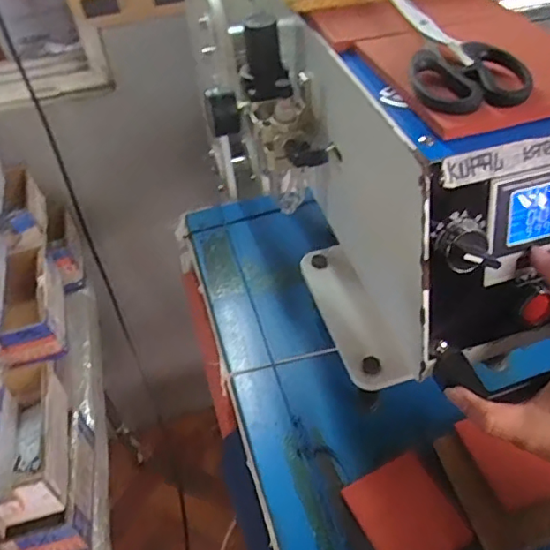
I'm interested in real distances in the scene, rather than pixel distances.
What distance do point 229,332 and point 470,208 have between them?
15.19 inches

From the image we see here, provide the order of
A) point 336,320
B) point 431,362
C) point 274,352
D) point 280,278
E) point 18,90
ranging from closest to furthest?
point 431,362
point 336,320
point 274,352
point 280,278
point 18,90

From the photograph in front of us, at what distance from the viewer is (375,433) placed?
0.522 meters

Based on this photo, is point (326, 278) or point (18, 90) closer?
point (326, 278)

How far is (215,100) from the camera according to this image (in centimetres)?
46.4

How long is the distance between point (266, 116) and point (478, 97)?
0.207 metres

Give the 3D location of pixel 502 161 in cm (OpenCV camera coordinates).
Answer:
(12.9, -6.4, 29.6)

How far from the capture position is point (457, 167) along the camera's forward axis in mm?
291

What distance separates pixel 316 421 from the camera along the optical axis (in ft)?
1.751

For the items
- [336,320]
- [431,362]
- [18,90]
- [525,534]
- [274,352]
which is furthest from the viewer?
[18,90]

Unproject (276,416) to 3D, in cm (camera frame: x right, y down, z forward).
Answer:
(0.2, 14.4, 54.5)

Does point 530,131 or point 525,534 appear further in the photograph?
point 525,534

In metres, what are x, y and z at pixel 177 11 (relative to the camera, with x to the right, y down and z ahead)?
(-0.152, -0.414, 0.866)

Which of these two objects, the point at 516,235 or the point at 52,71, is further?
the point at 52,71

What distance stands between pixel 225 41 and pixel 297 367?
345mm

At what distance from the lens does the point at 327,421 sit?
53.4 centimetres

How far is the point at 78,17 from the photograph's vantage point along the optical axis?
0.851 m

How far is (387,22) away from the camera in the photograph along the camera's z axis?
15.42 inches

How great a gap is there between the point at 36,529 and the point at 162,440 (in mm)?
980

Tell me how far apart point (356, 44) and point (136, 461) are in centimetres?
141.8

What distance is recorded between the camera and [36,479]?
55.6 centimetres

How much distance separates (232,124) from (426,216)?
240 mm

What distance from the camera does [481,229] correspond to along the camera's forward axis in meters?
0.314
